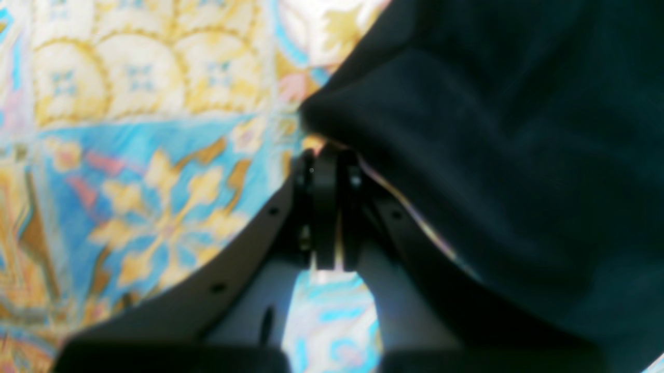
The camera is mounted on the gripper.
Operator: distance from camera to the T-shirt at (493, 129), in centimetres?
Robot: 10.9 cm.
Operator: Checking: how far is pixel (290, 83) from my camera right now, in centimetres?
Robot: 10.8 cm.
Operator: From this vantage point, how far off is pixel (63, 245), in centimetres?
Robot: 11.3 cm.
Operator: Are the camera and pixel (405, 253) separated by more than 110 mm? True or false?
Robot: False.
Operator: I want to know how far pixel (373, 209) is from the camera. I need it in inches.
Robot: 3.3 in.
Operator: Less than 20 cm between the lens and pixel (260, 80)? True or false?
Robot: True.
